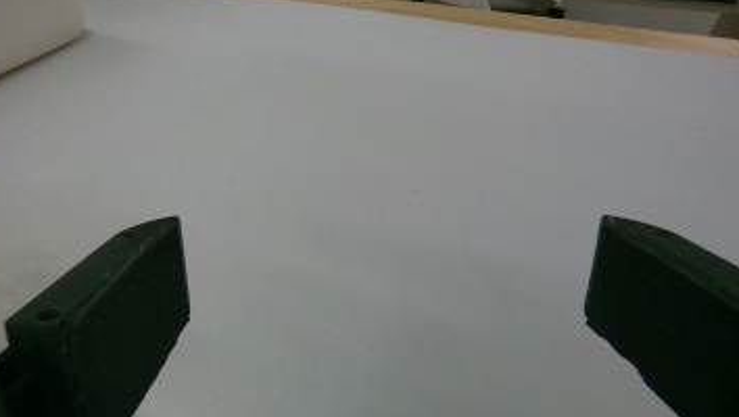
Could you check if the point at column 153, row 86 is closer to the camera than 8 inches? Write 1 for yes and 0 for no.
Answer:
0
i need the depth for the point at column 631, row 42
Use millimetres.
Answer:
396 millimetres
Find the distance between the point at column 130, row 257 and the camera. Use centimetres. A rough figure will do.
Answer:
7 centimetres
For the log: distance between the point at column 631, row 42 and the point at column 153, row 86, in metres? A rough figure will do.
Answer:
0.39 metres
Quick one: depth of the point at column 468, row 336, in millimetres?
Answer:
167 millimetres
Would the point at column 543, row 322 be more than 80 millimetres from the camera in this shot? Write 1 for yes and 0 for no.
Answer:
1
